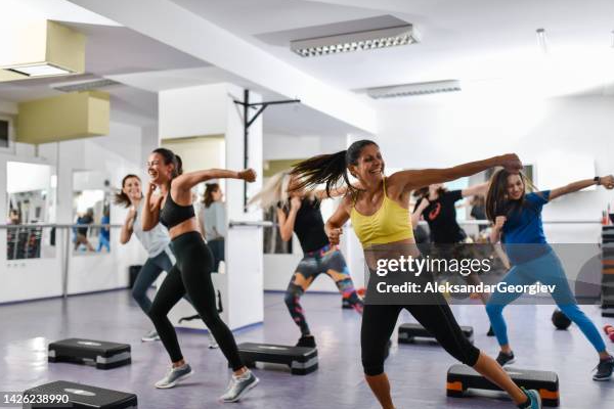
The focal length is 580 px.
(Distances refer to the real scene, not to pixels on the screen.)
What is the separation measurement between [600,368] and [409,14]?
3292 millimetres

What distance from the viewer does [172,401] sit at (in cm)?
351

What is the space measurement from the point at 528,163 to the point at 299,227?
16.5 feet

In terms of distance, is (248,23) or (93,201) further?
(93,201)

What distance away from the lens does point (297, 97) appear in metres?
6.85

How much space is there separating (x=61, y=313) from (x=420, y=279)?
5.75 meters

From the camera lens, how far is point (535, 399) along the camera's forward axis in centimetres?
280

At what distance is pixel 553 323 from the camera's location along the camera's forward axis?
19.0 ft

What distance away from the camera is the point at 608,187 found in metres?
3.49

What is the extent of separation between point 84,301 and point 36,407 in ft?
17.5

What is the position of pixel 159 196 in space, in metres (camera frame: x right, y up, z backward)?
(-1.00, 0.05, -3.89)

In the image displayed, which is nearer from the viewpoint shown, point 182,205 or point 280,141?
point 182,205

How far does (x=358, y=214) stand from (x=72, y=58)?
2929 mm

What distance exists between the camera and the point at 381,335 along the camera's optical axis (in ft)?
8.73

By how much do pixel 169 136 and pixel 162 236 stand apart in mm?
1389

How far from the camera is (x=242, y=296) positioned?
601 cm

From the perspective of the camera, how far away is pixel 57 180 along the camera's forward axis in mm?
8593

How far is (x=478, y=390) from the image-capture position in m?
3.64

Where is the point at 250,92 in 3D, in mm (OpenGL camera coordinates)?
(-613, 1210, -6216)

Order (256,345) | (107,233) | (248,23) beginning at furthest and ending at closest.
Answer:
1. (107,233)
2. (248,23)
3. (256,345)

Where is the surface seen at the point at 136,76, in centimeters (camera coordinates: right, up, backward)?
(-166, 125, -560)

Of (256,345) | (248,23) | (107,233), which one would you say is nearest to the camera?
(256,345)

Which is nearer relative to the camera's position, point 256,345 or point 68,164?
point 256,345
